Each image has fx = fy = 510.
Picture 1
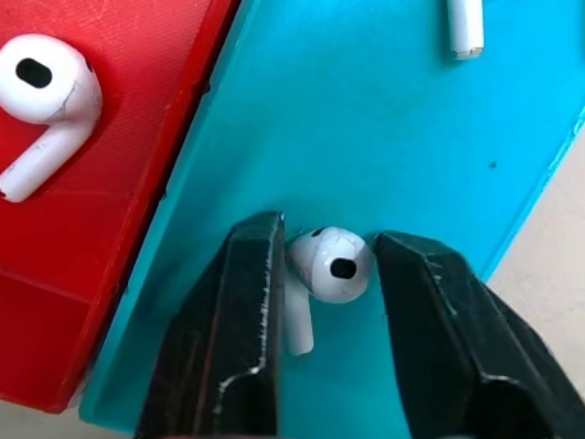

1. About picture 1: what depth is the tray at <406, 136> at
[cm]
Roughly 9.9 cm
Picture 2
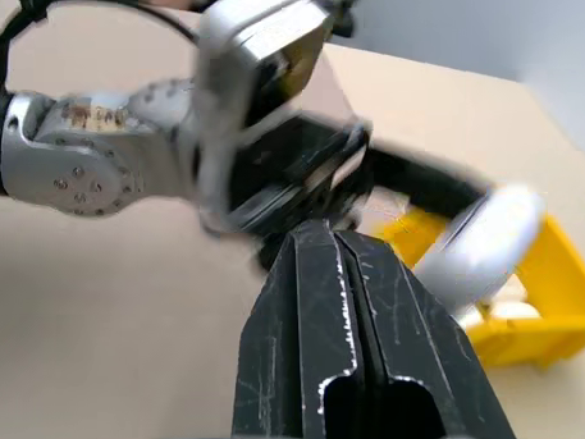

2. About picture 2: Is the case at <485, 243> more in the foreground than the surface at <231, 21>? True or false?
True
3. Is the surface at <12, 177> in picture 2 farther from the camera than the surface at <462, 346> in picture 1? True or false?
True
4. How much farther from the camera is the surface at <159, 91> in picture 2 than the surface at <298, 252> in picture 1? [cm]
15.5 cm
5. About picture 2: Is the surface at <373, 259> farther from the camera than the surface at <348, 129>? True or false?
False
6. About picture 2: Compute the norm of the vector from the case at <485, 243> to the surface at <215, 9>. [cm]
Roughly 10.8 cm
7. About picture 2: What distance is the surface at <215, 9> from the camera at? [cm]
Roughly 15.9 cm
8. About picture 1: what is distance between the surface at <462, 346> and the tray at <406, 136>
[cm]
Roughly 4.8 cm
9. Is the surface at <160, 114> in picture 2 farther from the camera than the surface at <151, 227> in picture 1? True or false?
True
